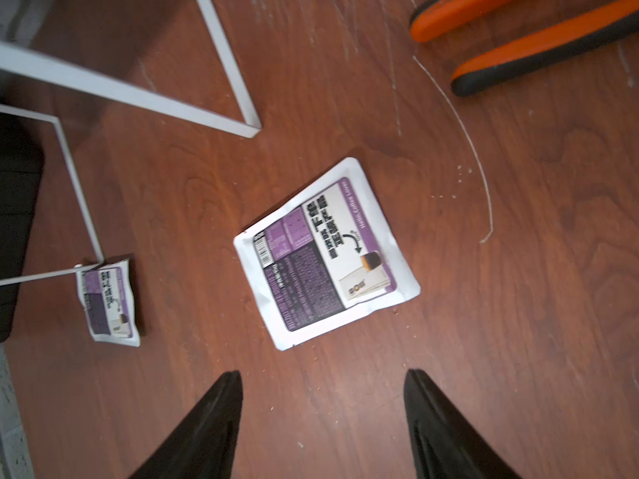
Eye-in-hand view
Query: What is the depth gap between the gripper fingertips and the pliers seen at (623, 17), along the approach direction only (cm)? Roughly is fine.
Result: Roughly 8 cm.
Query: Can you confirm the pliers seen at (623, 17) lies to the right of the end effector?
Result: Yes.
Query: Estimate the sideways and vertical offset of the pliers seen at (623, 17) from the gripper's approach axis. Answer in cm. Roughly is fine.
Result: 13 cm right; 11 cm up.
